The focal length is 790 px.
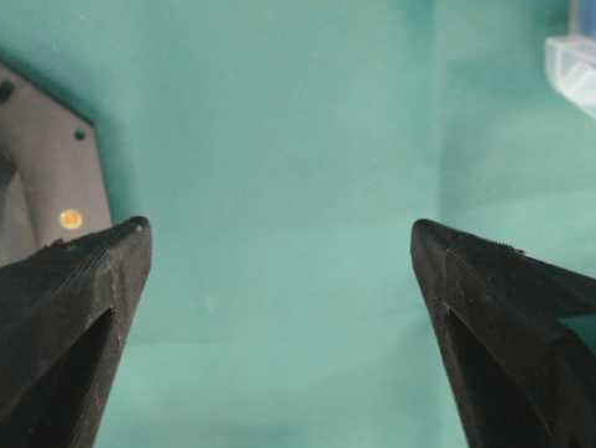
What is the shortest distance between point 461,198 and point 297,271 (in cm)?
10.5

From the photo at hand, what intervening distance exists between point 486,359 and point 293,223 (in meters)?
0.317

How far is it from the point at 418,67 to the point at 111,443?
11.89 inches

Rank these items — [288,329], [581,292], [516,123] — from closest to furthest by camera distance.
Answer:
[581,292]
[516,123]
[288,329]

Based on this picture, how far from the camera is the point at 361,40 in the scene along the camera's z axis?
1.347 feet

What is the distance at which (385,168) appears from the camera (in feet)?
1.457

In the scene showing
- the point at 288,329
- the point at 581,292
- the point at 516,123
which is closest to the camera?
the point at 581,292

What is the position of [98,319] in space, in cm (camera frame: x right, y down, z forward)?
(-3.6, 1.7, 14.0)

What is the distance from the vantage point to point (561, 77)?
417 mm

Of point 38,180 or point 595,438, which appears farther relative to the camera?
point 38,180

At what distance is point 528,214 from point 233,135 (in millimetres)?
182

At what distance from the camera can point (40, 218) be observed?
1.331 ft

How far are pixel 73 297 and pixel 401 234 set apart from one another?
0.355 meters

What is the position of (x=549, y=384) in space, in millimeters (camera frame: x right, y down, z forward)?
(31, 20, 100)

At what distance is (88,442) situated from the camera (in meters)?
0.133

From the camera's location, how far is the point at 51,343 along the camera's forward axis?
0.371 ft

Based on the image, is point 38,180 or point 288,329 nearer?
point 38,180

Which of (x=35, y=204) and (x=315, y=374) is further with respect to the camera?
(x=315, y=374)

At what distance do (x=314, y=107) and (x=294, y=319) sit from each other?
0.440 ft

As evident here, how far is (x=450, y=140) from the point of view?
1.448 ft

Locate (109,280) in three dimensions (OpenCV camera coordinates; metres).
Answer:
(-0.033, 0.010, 0.138)

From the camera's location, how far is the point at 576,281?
11.9 centimetres

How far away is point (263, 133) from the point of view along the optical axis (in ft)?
1.397
